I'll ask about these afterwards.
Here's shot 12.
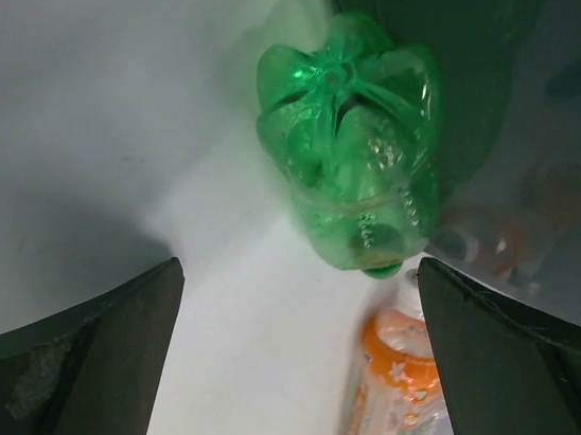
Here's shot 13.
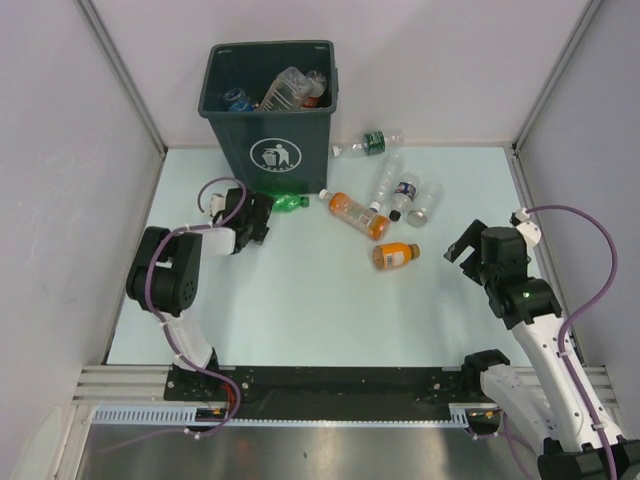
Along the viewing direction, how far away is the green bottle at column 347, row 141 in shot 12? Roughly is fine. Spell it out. five inches
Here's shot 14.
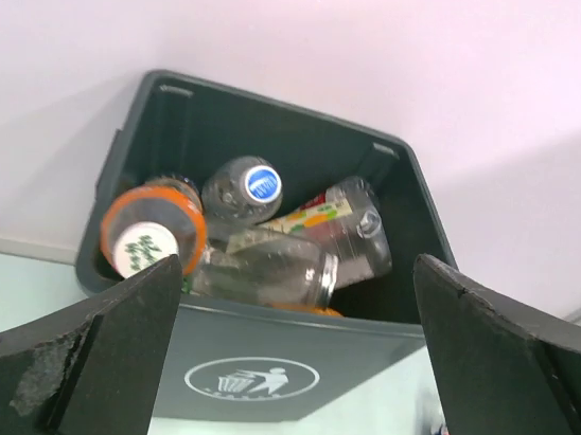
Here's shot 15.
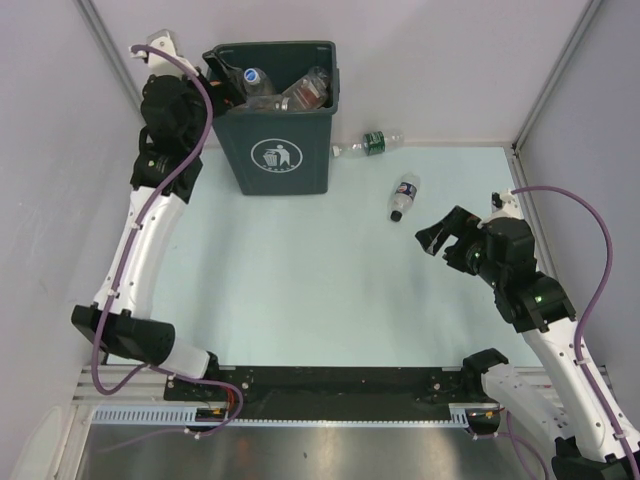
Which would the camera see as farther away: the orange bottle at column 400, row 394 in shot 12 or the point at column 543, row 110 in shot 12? the orange bottle at column 400, row 394 in shot 12
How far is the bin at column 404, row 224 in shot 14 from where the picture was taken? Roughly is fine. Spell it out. eighteen inches
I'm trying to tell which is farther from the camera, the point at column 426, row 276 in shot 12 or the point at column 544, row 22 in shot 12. the point at column 426, row 276 in shot 12
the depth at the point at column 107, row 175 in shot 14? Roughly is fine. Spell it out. thirteen inches
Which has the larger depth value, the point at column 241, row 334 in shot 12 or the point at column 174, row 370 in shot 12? the point at column 241, row 334 in shot 12
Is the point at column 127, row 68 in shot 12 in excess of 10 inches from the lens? no
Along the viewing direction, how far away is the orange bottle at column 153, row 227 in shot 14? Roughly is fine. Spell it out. nine inches
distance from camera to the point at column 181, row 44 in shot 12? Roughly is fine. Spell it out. five inches
